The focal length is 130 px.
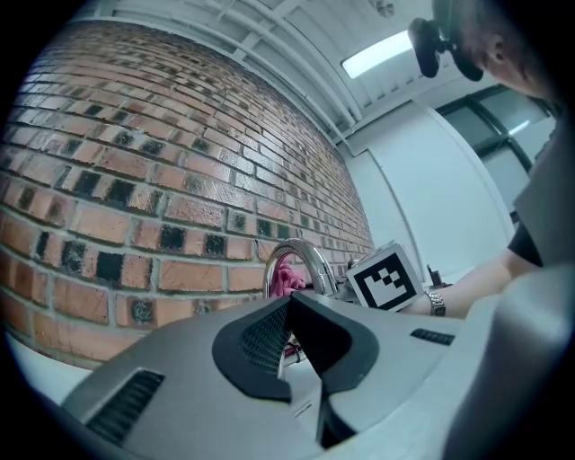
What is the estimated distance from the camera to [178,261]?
185mm

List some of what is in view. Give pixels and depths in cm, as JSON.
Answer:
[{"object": "faucet", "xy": [316, 258], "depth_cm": 13.7}]

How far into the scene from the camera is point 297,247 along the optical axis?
0.527ft

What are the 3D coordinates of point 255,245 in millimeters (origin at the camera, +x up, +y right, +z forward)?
(-41, -77, 308)

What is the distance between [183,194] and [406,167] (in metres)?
1.840

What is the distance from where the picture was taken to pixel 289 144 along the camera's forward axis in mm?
619

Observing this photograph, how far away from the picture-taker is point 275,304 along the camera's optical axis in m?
0.087

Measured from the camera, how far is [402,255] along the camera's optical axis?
0.376ft

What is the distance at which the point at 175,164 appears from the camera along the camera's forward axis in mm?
218

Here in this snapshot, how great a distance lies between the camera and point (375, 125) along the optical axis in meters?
1.419

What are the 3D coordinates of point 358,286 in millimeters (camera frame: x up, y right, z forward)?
(-62, 74, 129)

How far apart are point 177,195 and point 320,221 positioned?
503 millimetres

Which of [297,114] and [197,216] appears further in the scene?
[297,114]

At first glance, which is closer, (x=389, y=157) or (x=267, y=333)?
(x=267, y=333)

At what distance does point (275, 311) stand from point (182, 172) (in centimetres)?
30.9

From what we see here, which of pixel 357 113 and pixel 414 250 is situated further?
pixel 357 113

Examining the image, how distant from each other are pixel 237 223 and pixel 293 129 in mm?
768

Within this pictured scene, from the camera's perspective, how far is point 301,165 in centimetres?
62.8
